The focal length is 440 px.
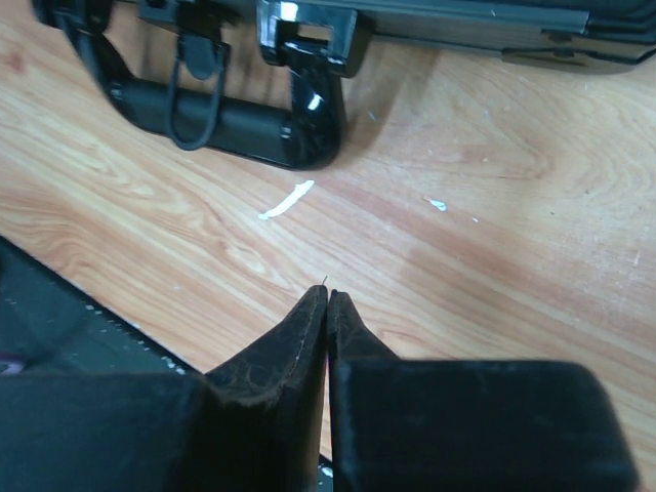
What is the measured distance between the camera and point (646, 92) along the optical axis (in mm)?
142

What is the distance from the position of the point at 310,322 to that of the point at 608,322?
117 mm

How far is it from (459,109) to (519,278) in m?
0.07

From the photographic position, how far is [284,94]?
0.20 meters

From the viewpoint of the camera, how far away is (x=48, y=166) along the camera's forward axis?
27.8cm

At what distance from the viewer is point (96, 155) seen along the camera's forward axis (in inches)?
10.18

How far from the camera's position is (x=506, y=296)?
0.560ft

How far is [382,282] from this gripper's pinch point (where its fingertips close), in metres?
0.05

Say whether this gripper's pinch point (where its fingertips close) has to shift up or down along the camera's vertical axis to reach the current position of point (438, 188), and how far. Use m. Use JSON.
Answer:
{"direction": "up", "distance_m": 0.041}

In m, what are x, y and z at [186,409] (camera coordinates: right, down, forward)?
(-0.012, 0.014, 0.039)

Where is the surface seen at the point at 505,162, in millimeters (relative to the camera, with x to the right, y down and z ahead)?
(68, -32, 164)

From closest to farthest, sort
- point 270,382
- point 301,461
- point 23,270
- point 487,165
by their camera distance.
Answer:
point 270,382
point 301,461
point 487,165
point 23,270

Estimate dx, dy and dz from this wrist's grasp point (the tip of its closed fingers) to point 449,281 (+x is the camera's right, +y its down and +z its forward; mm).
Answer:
(50, -3, 30)

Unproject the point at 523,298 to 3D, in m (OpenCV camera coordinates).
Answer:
(0.076, 0.021, 0.168)

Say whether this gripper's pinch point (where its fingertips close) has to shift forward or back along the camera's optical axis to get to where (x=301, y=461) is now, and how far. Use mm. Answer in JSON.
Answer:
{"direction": "back", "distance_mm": 52}

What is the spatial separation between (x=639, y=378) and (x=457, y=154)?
0.11 meters

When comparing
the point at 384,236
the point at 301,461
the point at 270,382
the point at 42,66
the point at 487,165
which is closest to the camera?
the point at 270,382

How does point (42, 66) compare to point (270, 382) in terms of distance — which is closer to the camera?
point (270, 382)

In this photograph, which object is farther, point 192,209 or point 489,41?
point 192,209

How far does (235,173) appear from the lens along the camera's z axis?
218mm

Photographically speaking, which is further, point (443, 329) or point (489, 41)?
point (443, 329)

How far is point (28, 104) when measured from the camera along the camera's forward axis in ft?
0.91

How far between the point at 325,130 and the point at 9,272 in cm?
26.7

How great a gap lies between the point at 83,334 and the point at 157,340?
0.06 metres

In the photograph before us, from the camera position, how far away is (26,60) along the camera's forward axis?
0.899 feet

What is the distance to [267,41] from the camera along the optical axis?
14.7cm
